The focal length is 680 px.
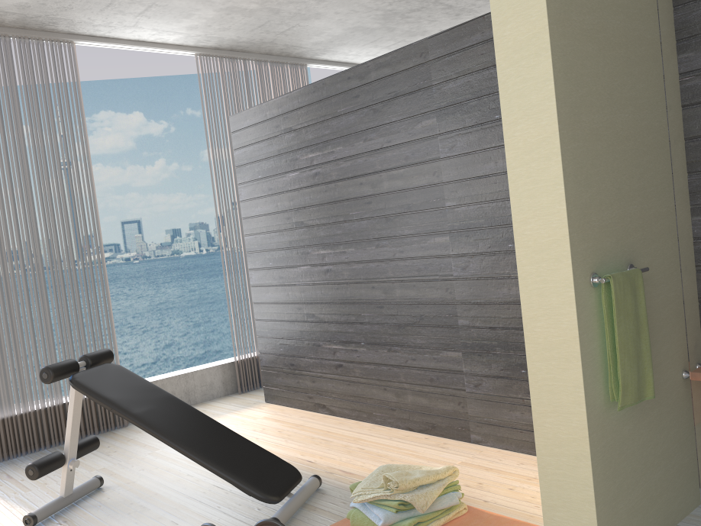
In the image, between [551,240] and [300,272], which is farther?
[300,272]

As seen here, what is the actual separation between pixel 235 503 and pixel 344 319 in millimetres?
1445

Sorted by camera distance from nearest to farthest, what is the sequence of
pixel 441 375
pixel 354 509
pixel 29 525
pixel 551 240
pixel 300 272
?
1. pixel 551 240
2. pixel 354 509
3. pixel 29 525
4. pixel 441 375
5. pixel 300 272

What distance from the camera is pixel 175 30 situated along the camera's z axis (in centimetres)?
487

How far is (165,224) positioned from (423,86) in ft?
102

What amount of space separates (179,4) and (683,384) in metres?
3.67

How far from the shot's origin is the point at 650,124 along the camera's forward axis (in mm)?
2404

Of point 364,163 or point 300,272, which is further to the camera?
point 300,272

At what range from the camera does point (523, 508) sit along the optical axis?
272 cm

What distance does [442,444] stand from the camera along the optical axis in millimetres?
3626

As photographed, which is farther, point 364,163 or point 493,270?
point 364,163

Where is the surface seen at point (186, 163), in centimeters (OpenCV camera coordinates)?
(-799, -484, 3331)

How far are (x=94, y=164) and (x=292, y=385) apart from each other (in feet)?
100

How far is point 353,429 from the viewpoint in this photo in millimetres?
4114

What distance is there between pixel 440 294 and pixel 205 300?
31.0 m

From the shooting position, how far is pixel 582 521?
211cm

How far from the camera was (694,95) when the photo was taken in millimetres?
1740

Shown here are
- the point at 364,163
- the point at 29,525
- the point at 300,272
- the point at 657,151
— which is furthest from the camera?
the point at 300,272

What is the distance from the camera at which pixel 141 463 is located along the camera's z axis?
3.96 meters

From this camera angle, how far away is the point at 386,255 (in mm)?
3916

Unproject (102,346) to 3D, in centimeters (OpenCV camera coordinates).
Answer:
(-174, 59, 479)

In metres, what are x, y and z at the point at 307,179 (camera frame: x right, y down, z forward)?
(-0.28, -0.54, 4.39)

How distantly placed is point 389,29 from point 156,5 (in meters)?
1.88
